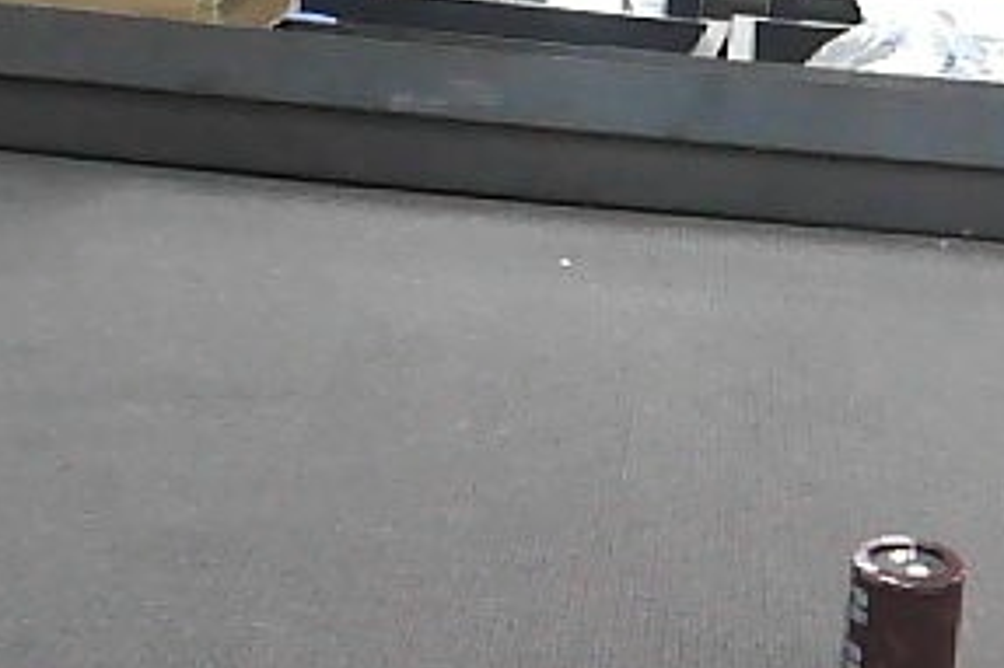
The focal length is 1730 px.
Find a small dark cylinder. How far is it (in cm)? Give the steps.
Pixel: (907, 631)
Opposite edges: (846, 625), (957, 637)
Size in pixels = sqrt((957 - 846)**2 + (637 - 625)**2) = 112 px
True size ~ 2.9 cm
Distance = focal length * true size / size in pixels = 1730 * 2.9 / 112 = 44.8 cm
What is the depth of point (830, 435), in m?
0.65
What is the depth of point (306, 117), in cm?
90.4
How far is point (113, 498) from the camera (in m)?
0.54
